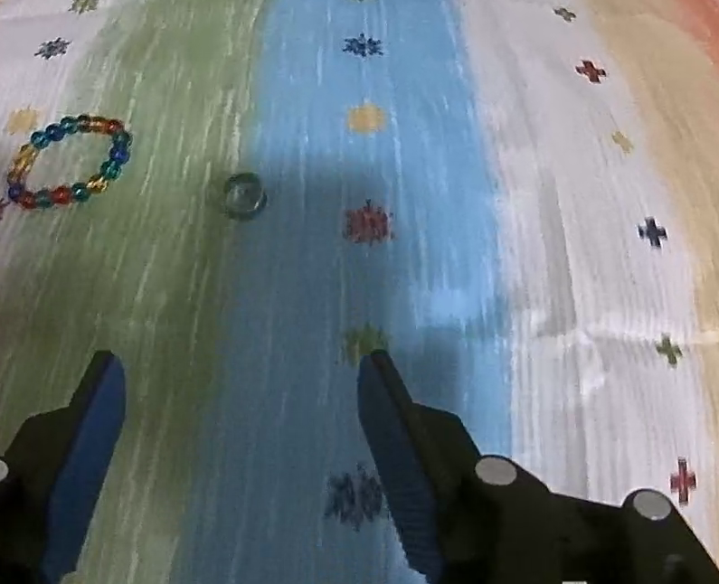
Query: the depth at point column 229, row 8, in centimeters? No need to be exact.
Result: 31 cm
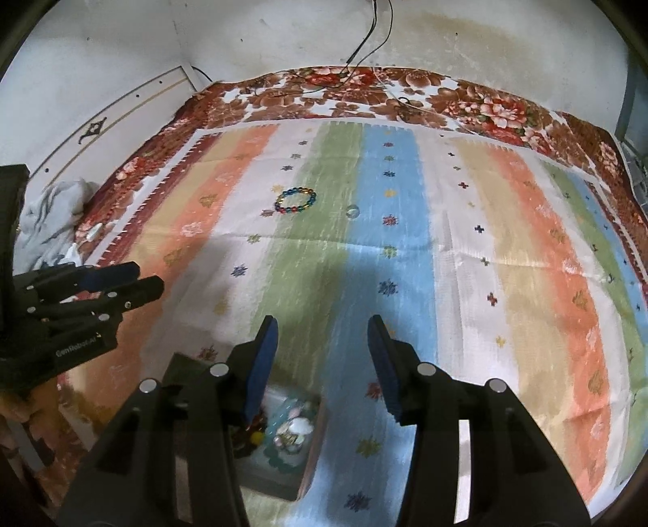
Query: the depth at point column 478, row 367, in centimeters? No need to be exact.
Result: 21 cm
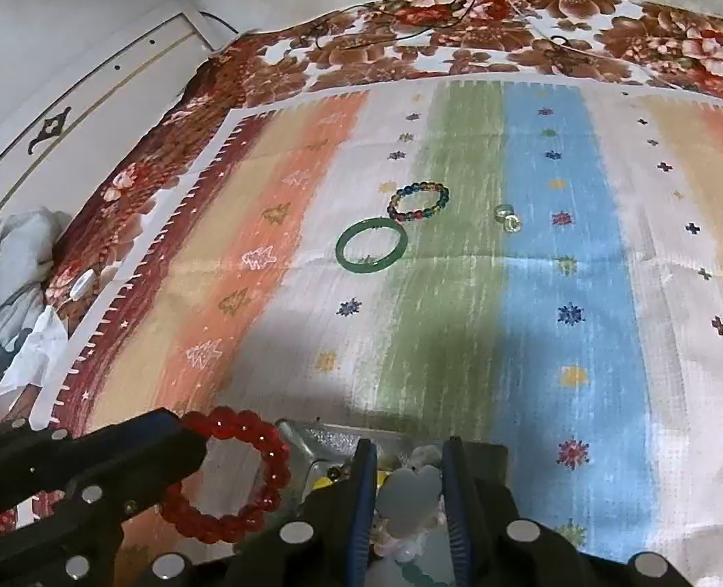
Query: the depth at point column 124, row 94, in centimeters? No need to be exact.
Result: 88 cm
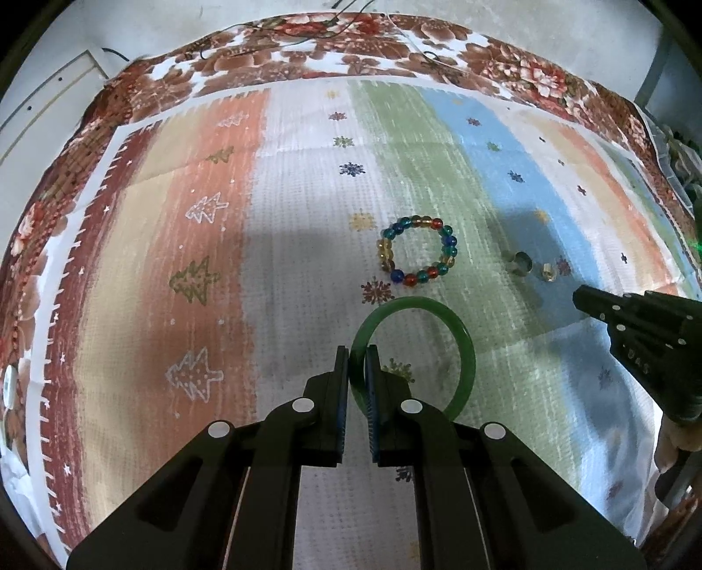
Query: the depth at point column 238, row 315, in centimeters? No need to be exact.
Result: 17 cm
